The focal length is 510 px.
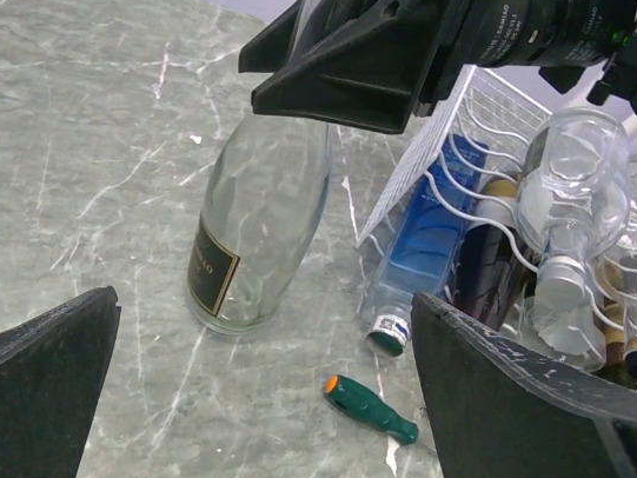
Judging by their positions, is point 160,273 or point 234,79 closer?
point 160,273

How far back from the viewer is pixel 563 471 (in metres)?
0.070

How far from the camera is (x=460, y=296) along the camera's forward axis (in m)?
0.525

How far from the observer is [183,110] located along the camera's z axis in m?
0.554

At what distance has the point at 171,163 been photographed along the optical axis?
1.652 feet

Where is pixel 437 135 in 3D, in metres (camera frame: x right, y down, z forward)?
(0.106, -0.093, 0.466)

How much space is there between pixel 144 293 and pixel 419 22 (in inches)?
11.75

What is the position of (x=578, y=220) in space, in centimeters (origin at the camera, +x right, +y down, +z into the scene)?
(21.5, -1.5, 43.6)

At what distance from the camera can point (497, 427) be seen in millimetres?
91

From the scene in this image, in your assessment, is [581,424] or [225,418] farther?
[225,418]

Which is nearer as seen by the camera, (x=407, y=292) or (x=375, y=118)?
(x=375, y=118)

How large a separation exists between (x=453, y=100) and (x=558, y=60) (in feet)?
0.752

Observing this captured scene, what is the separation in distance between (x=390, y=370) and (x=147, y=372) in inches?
8.73

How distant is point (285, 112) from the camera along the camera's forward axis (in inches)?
10.39

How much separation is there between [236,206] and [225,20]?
456 mm

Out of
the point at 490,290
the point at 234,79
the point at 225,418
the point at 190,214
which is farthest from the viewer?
the point at 234,79

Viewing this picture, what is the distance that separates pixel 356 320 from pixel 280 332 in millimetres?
82

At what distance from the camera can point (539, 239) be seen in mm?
459

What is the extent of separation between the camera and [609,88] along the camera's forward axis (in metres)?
0.282

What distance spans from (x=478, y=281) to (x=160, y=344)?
1.032ft

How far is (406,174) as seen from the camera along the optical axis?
0.495 meters

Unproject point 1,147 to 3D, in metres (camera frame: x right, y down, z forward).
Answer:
(-0.282, -0.081, 0.431)

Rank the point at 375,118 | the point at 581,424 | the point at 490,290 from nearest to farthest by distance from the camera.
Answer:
the point at 581,424, the point at 375,118, the point at 490,290
